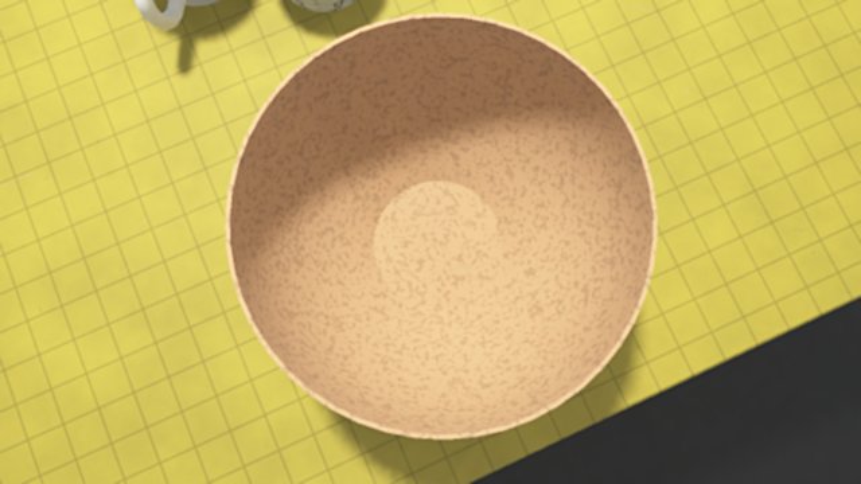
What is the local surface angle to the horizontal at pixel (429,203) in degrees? 0°
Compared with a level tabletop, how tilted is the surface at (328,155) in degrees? 56°
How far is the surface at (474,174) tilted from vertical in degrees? 51°
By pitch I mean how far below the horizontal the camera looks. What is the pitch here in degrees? 83°
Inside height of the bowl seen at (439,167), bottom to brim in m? 0.107 metres
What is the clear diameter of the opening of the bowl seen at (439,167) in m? 0.198 metres
